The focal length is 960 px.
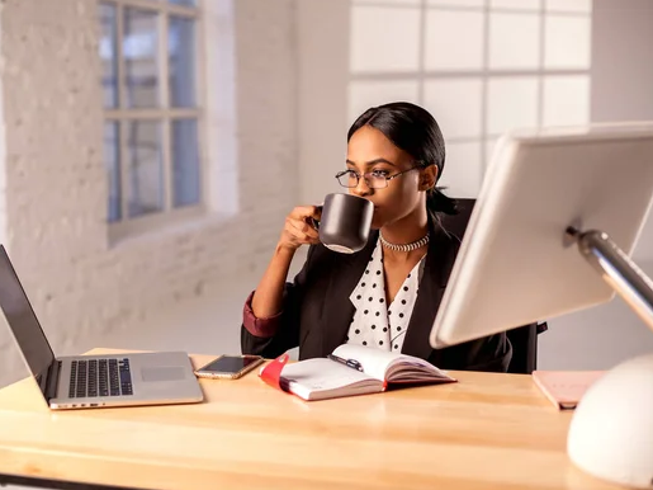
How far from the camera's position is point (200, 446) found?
1303mm

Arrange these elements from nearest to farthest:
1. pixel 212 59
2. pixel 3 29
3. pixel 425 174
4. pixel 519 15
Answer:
1. pixel 425 174
2. pixel 3 29
3. pixel 212 59
4. pixel 519 15

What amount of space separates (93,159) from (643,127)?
321 centimetres

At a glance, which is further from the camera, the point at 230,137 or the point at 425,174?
the point at 230,137

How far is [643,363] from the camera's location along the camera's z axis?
1.19 metres

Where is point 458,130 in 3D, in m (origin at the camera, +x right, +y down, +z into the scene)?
(0.95, -0.83, 6.92)

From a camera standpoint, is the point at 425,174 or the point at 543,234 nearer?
the point at 543,234

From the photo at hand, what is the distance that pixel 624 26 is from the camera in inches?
265

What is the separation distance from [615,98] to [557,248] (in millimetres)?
5856

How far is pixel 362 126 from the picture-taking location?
2.01 m

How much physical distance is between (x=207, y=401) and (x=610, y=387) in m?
0.64

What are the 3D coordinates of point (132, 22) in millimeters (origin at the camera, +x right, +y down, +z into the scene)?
(-982, -1126, 4835)

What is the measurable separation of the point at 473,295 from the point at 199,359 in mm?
715

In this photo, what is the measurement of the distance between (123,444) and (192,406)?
7.7 inches

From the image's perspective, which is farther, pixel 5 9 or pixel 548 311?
pixel 5 9

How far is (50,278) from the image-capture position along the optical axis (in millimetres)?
3850

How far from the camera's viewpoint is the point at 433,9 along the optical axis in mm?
6858

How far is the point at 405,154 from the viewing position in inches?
77.5

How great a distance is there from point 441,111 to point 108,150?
9.84 feet

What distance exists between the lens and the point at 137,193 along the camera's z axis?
4963 millimetres

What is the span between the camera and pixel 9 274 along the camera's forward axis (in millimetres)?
1621

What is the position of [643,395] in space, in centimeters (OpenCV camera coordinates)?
(38, 18, 114)

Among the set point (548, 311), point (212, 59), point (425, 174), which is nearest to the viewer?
point (548, 311)
